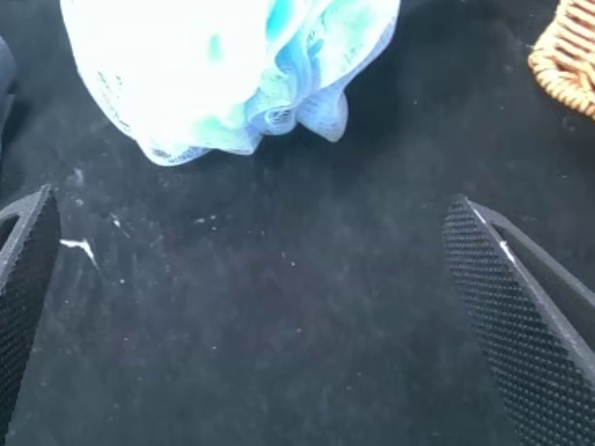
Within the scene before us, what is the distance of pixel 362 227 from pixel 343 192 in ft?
0.059

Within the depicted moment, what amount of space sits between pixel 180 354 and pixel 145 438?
1.37 inches

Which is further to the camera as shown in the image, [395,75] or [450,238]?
[395,75]

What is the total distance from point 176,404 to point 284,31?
144 mm

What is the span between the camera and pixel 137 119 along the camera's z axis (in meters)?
0.215

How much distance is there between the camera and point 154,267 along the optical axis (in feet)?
0.746

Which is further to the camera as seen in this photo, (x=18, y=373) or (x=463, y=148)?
(x=463, y=148)

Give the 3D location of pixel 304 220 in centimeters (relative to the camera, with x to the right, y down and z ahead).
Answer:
(0.2, -0.1, 22.7)

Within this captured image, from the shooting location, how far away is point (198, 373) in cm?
20.4

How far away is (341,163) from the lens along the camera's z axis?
0.236m

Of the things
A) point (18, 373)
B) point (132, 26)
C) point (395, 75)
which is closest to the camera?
point (18, 373)

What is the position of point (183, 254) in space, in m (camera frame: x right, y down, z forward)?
(-0.050, 0.014, 0.228)

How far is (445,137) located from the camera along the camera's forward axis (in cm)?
23.4

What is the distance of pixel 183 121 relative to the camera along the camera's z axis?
210 mm

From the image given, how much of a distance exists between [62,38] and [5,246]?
0.828 feet

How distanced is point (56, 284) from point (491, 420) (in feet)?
0.607

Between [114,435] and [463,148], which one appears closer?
[114,435]

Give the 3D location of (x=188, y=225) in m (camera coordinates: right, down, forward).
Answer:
(-0.049, 0.001, 0.234)

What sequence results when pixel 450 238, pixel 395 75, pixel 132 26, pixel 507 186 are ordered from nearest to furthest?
pixel 450 238, pixel 132 26, pixel 507 186, pixel 395 75

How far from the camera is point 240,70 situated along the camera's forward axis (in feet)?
0.633

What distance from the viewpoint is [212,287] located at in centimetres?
21.9

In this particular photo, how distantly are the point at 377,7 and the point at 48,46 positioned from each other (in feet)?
0.686

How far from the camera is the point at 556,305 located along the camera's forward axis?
0.335 feet
